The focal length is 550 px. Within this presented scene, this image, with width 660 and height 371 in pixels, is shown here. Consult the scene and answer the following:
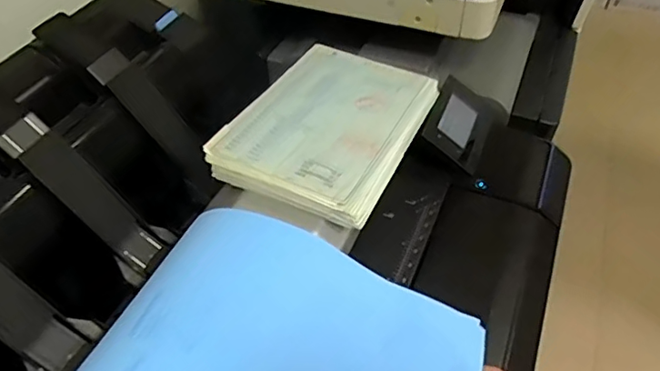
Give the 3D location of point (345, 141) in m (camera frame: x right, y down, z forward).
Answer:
(0.020, -0.058, 0.727)

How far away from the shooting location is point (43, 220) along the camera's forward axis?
72.8 centimetres

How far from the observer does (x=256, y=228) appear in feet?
2.164

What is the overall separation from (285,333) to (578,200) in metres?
1.822

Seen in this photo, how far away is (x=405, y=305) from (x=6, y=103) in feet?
1.749

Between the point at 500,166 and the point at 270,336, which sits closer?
the point at 270,336

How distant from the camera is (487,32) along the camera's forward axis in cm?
98.5

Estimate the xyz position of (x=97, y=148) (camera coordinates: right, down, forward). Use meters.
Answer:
(-0.316, -0.050, 0.747)

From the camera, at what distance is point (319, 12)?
3.634 feet

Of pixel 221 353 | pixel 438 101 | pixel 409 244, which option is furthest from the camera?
pixel 438 101

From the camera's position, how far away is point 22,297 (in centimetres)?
61.3

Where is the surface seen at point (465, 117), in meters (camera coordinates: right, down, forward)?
(0.218, -0.109, 0.880)

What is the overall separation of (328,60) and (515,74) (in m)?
0.574

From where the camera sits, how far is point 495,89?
1277mm

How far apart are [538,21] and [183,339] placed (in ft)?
3.752

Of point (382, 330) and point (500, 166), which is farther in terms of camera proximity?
point (500, 166)

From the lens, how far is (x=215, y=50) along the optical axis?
886 mm

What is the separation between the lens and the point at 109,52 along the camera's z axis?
75.4cm

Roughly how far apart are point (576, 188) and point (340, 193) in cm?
175.9

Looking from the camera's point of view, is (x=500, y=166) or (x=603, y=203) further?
(x=603, y=203)

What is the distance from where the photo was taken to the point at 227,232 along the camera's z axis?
654mm

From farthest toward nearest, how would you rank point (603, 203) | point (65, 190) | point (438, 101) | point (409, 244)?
point (603, 203), point (438, 101), point (409, 244), point (65, 190)

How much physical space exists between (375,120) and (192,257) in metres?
0.309
